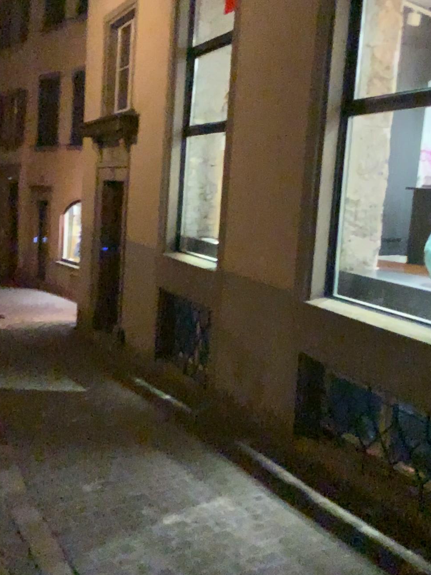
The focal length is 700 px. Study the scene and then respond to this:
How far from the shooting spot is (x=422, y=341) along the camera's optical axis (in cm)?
391

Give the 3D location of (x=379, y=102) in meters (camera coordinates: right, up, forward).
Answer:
(1.04, 1.17, 4.42)

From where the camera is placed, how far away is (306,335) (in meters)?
4.97

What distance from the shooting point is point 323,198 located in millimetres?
4947

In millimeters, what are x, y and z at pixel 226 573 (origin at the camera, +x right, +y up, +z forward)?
(54, -1365, 3413)

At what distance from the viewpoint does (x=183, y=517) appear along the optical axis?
405 centimetres

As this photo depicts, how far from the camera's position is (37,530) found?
3801mm

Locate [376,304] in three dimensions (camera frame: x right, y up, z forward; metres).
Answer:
(1.08, -0.12, 4.72)

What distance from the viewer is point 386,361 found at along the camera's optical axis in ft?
13.8

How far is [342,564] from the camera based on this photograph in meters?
3.54

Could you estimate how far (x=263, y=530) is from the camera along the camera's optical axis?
3.91 m

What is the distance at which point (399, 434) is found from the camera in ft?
13.8
